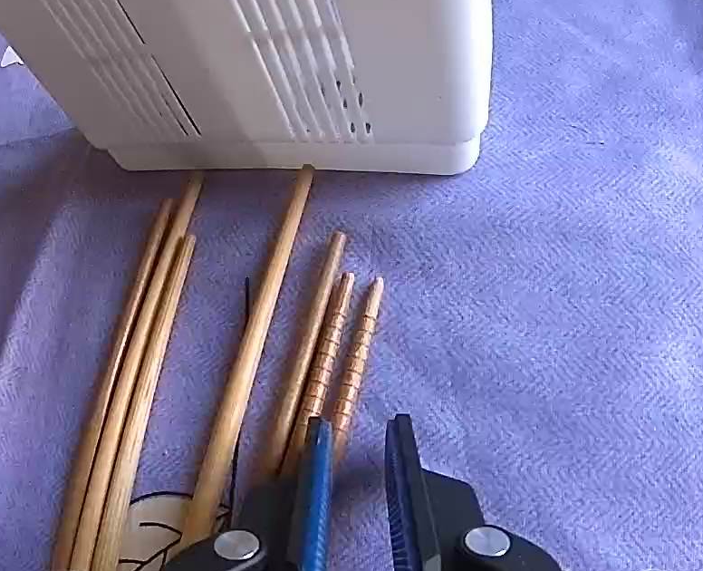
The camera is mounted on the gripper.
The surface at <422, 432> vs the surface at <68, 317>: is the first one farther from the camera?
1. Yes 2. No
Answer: 2
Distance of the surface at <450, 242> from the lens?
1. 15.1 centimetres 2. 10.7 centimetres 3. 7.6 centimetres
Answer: 1
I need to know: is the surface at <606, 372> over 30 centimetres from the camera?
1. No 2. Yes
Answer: 1
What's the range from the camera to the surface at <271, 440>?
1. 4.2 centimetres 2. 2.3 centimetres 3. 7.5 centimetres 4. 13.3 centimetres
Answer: 4
